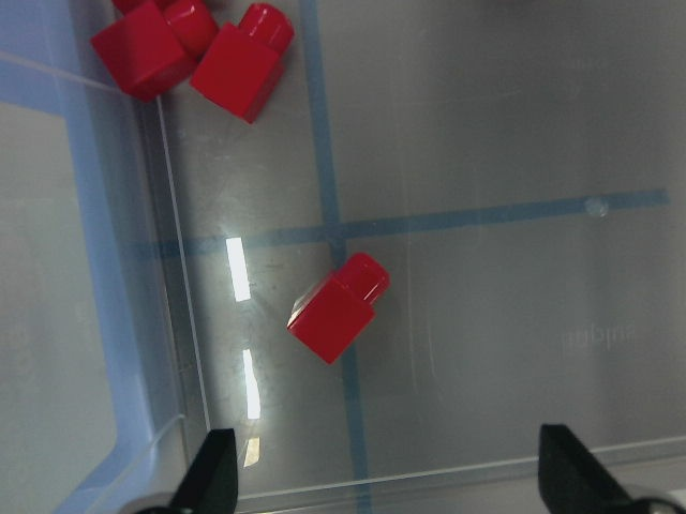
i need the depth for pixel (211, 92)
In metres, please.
0.244 m
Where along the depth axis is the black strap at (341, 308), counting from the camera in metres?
I can't spot any black strap.
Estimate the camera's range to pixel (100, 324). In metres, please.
0.221 m
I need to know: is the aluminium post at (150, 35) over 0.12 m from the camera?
I don't see an aluminium post.
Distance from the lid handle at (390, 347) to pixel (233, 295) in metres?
I don't see the lid handle anywhere in the frame.
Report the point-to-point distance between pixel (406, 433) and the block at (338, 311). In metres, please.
0.102 m
